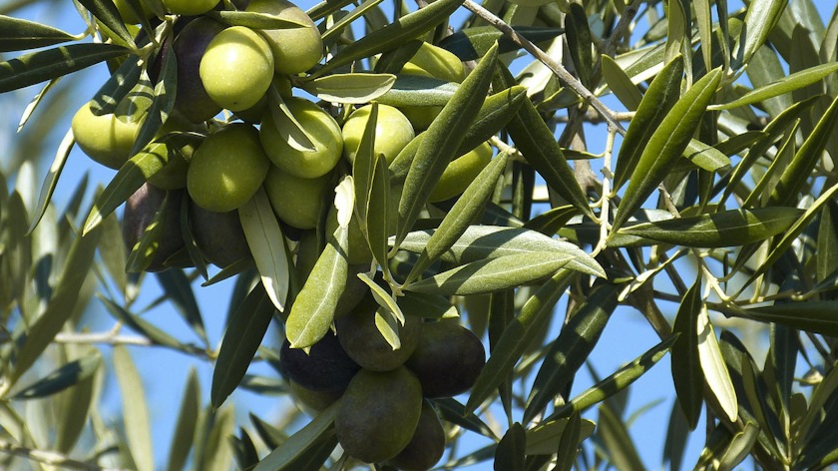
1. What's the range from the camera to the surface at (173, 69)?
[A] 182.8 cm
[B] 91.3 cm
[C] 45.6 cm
C
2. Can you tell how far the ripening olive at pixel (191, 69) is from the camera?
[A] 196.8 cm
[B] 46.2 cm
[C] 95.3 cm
B
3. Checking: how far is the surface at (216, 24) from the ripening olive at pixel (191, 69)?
1.4 cm
